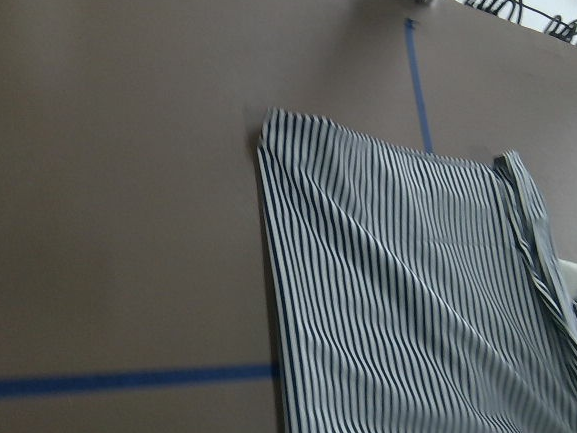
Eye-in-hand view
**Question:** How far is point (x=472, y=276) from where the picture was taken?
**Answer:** 40.1cm

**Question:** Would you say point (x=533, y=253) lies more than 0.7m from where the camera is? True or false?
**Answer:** false

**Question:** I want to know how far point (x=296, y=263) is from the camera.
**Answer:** 32.9cm

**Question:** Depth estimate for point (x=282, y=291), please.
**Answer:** 31.8cm

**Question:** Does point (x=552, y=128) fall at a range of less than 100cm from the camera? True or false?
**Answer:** true

